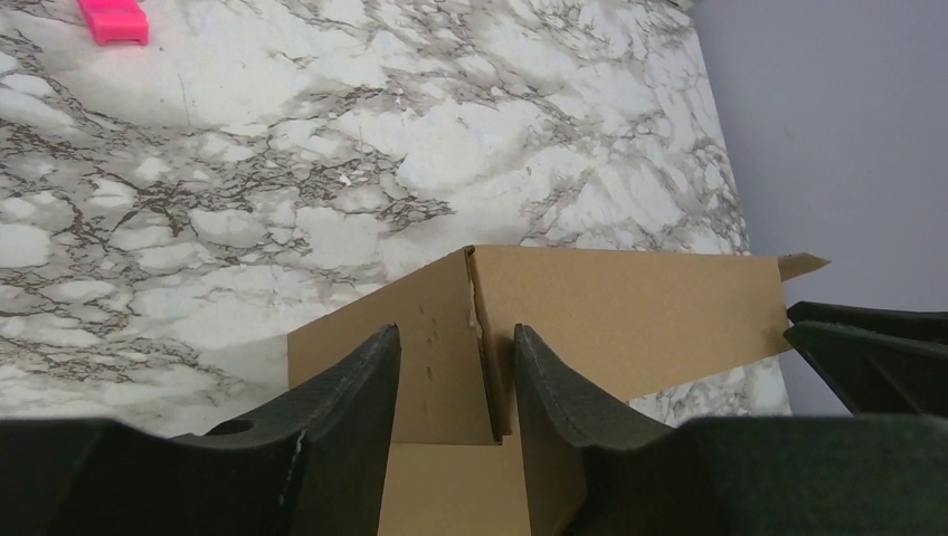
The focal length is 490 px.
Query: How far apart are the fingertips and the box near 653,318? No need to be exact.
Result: About 4 in
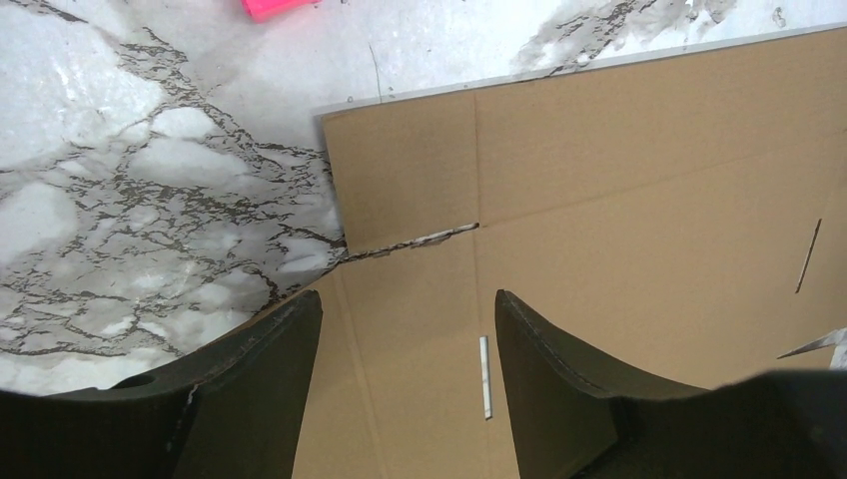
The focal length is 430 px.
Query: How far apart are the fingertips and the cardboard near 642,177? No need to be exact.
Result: About 6 in
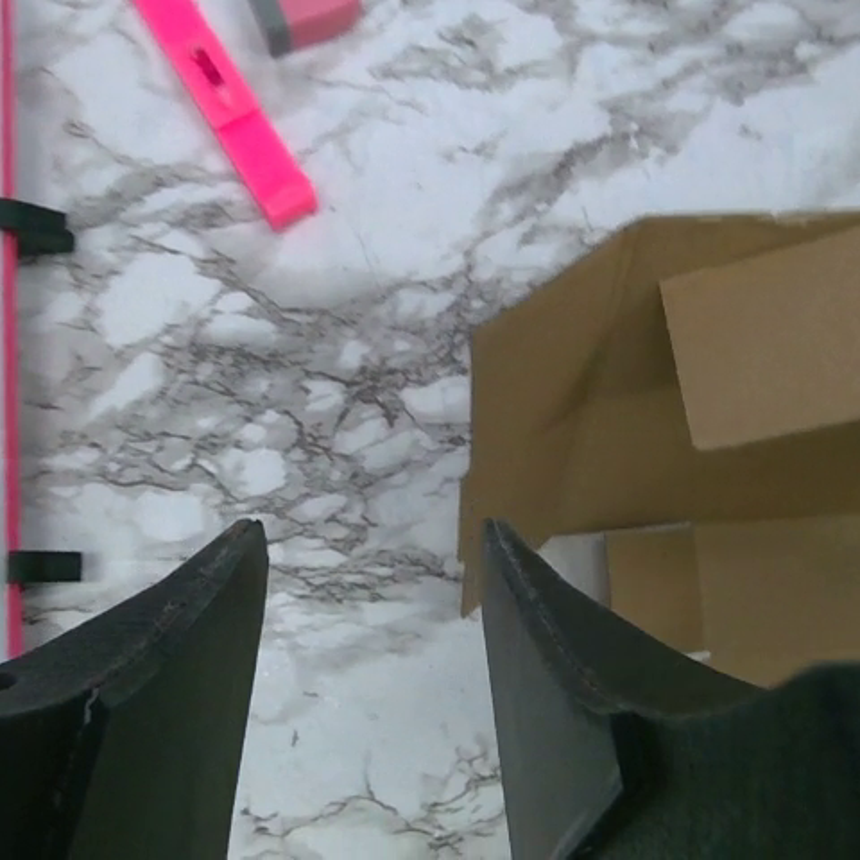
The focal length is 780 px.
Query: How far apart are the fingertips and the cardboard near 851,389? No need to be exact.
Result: About 5 in
